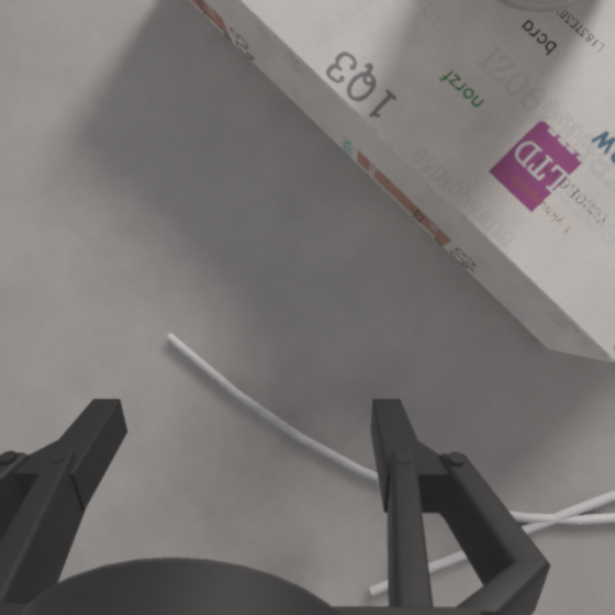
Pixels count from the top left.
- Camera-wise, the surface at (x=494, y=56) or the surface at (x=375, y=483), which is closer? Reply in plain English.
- the surface at (x=494, y=56)
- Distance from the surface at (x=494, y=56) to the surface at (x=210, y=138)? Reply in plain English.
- Approximately 0.122 m.
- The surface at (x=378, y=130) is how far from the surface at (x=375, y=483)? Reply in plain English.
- Somewhere around 0.148 m.
